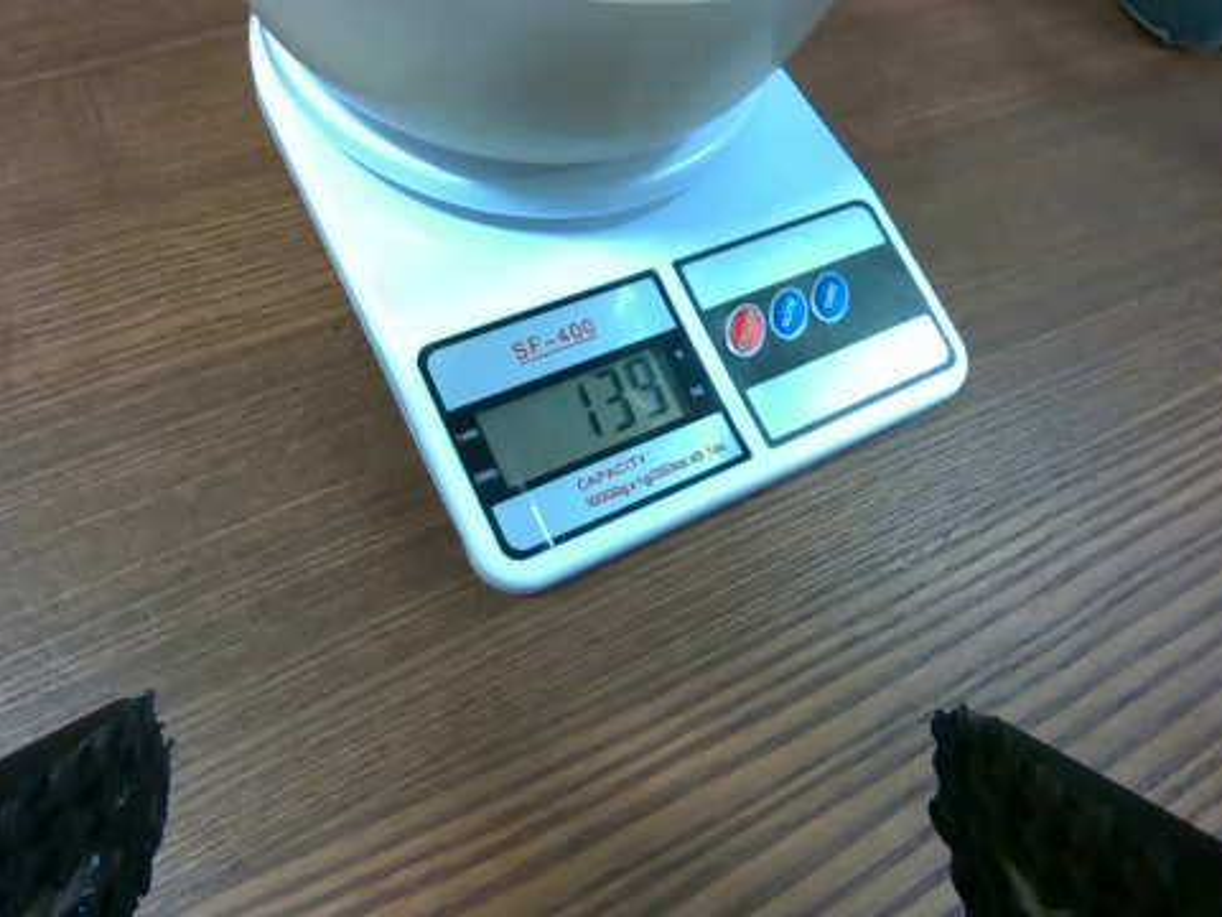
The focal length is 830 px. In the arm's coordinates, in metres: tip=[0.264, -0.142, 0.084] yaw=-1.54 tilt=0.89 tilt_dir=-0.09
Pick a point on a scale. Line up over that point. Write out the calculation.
Scale: at (645, 355)
Where the gripper would land: (502, 789)
Offset right in the image: about 0.030 m
Offset up in the image: about 0.101 m
Image right, in the arm's axes = (cos(yaw), sin(yaw)) = (cos(-1.54), sin(-1.54)) = (0.031, -1.000)
Image up, in the arm's axes = (-sin(yaw), cos(yaw)) = (1.000, 0.031)
Move = offset right * image right + offset up * image up = 0.030 * (0.031, -1.000) + 0.101 * (1.000, 0.031) = (0.102, -0.027) m
Target = tip + move = (0.264, -0.142) + (0.102, -0.027) = (0.366, -0.169) m
Length of the move = sqrt(0.102^2 + (-0.027)^2) = 0.106 m
Lined up before moving (within 0.02 m)? 0.106 >= 0.02, so no
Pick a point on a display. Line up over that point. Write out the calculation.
Display: at (614, 403)
Where the gripper would land: (502, 789)
Offset right in the image: about 0.023 m
Offset up in the image: about 0.087 m
Image right, in the arm's axes = (cos(yaw), sin(yaw)) = (cos(-1.54), sin(-1.54)) = (0.031, -1.000)
Image up, in the arm's axes = (-sin(yaw), cos(yaw)) = (1.000, 0.031)
Move = offset right * image right + offset up * image up = 0.023 * (0.031, -1.000) + 0.087 * (1.000, 0.031) = (0.088, -0.020) m
Target = tip + move = (0.264, -0.142) + (0.088, -0.020) = (0.352, -0.162) m
Length of the move = sqrt(0.088^2 + (-0.020)^2) = 0.090 m
Lined up before moving (within 0.02 m)? 0.090 >= 0.02, so no
